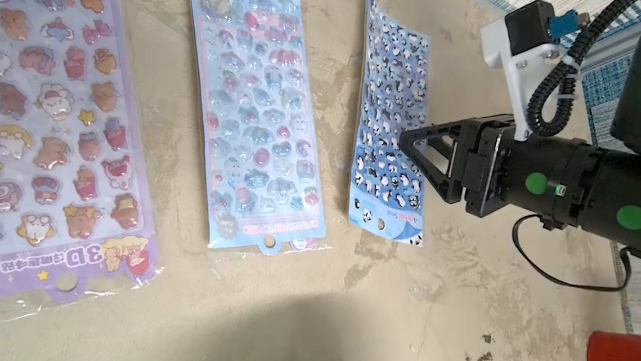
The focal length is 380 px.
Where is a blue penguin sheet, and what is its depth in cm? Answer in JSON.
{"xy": [385, 177], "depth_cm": 34.0}
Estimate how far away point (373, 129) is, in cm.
34.4
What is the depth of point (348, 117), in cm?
33.5
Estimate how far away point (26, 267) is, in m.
0.20
